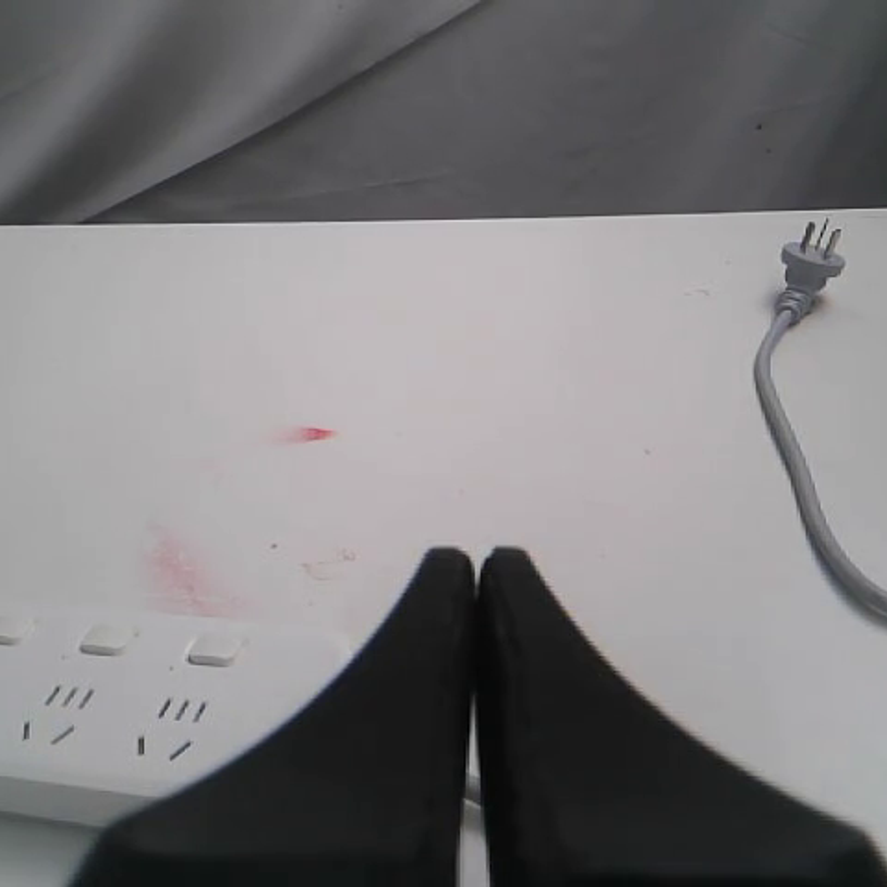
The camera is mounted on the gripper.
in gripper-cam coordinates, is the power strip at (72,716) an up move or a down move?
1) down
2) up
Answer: 1)
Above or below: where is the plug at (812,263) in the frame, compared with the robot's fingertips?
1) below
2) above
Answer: 2)
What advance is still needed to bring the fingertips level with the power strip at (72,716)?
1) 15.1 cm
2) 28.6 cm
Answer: 1)
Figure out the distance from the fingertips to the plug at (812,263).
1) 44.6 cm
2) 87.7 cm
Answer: 1)
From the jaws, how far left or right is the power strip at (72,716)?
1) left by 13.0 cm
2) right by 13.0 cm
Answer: 1)
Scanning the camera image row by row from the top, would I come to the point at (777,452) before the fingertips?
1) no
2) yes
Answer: 2)
